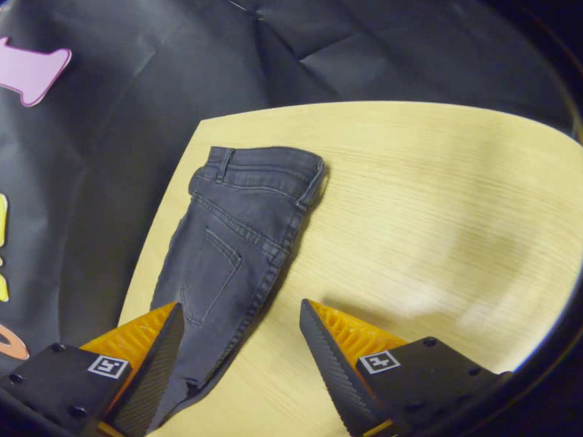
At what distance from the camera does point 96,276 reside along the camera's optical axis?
413 millimetres

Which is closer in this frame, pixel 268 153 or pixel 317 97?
pixel 268 153

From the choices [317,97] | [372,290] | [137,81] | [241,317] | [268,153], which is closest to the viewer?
[372,290]

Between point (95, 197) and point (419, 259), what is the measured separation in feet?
1.812

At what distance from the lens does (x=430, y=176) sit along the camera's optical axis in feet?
0.519

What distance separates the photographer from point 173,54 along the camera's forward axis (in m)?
0.376

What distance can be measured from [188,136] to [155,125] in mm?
92

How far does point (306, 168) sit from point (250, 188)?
0.216 ft

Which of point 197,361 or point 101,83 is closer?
point 197,361

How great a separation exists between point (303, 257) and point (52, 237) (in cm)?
52.4

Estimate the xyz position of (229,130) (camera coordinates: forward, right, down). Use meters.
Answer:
(0.381, -0.105, -0.179)

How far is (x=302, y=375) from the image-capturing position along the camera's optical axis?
15.8 centimetres

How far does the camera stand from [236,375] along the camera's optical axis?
0.194 m

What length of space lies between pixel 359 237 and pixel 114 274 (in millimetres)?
570

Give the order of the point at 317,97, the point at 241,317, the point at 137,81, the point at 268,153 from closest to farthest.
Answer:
1. the point at 241,317
2. the point at 268,153
3. the point at 137,81
4. the point at 317,97

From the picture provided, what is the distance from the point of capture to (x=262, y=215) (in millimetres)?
215

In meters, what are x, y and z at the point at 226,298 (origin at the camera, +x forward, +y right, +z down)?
(0.214, -0.060, 0.090)

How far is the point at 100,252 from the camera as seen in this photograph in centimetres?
40.9

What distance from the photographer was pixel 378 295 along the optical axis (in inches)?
6.14

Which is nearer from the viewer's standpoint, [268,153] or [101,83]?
[268,153]

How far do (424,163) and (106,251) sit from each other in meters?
0.605

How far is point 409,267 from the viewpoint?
0.149 m

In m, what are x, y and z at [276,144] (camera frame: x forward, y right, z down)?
(0.281, -0.015, -0.104)
